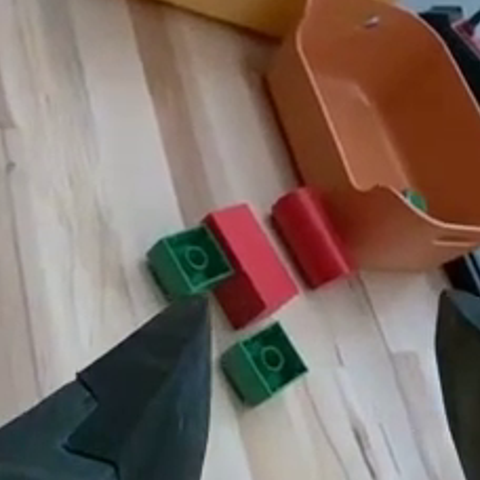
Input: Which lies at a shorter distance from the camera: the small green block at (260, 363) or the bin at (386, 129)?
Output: The small green block.
